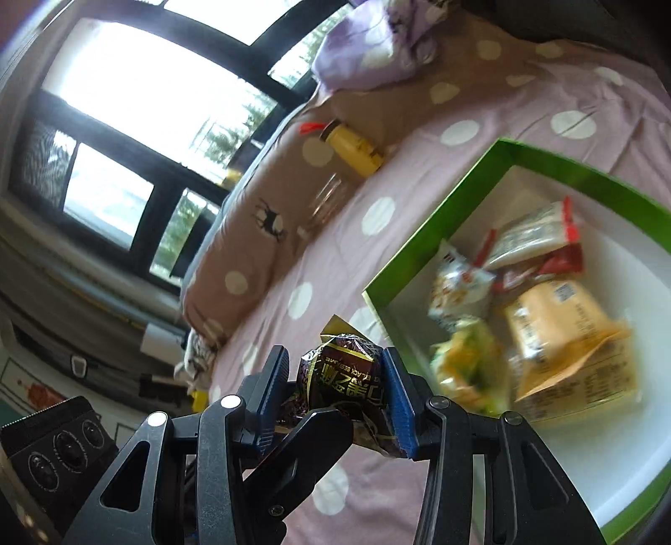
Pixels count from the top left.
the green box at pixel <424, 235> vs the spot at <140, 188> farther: The spot at <140, 188>.
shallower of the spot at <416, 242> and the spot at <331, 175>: The spot at <416, 242>.
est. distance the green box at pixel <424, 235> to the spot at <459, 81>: 464 mm.
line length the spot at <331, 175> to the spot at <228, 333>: 545 mm.
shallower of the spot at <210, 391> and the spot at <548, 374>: The spot at <548, 374>.
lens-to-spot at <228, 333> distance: 744 mm.
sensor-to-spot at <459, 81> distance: 371 mm.
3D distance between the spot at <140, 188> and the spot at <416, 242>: 1426 mm.
